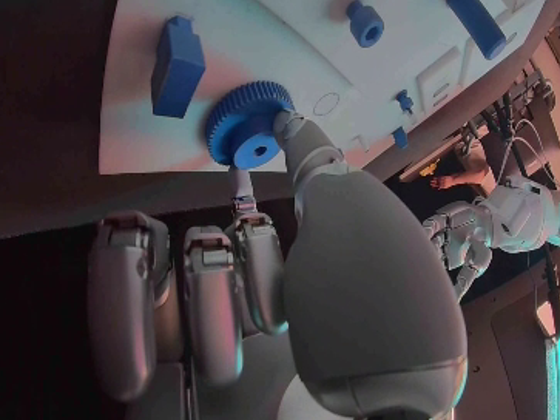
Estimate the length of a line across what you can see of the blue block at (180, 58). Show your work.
Actual size: about 3.0 cm
Edge pixels: (171, 116), (187, 18)
Apparent size = sqrt((187 - 171)^2 + (116 - 18)^2) = 99 px
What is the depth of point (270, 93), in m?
0.106
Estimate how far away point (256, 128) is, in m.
0.113
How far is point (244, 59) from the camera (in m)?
0.088
